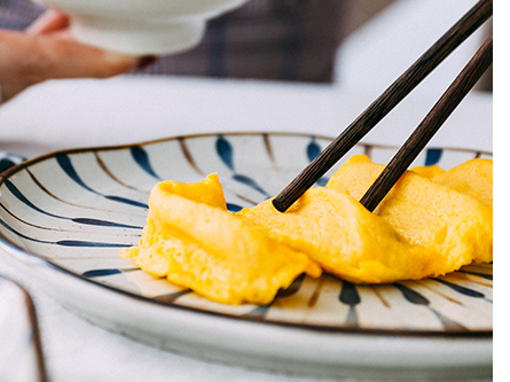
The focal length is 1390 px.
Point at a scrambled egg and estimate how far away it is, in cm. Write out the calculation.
Pixel: (320, 232)
Edge pixels: (124, 252), (492, 215)
Apparent size = sqrt((492 - 124)^2 + (252 - 215)^2) = 370 px
True size ≈ 11.2 cm
Depth = focal length * true size / apparent size = 1390 * 11.2 / 370 = 42.1 cm
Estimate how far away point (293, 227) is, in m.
0.425
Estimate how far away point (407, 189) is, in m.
0.447
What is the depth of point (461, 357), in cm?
38.1
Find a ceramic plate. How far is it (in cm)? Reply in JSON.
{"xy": [170, 317], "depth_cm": 38.7}
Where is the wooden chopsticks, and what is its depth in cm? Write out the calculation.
Pixel: (393, 100)
Edge pixels: (279, 210), (492, 13)
Apparent size = sqrt((492 - 279)^2 + (210 - 13)^2) = 290 px
True size ≈ 9.3 cm
Depth = focal length * true size / apparent size = 1390 * 9.3 / 290 = 44.6 cm
